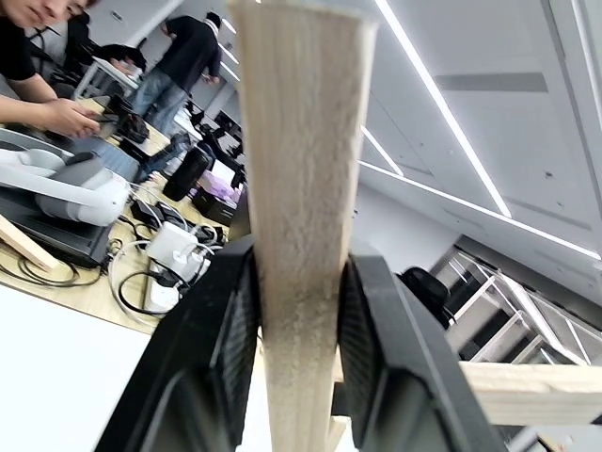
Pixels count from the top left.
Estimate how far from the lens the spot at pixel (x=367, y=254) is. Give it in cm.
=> The camera is 7.6 cm from the spot at pixel (x=367, y=254).
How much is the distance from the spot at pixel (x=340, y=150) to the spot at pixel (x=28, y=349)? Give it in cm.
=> approx 42.9 cm
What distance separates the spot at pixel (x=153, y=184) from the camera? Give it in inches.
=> 42.9 in from the camera.
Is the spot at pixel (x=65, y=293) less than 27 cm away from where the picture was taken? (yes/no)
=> no
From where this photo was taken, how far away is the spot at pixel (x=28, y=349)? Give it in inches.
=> The depth is 12.4 in.
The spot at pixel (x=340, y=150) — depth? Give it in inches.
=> 2.4 in.
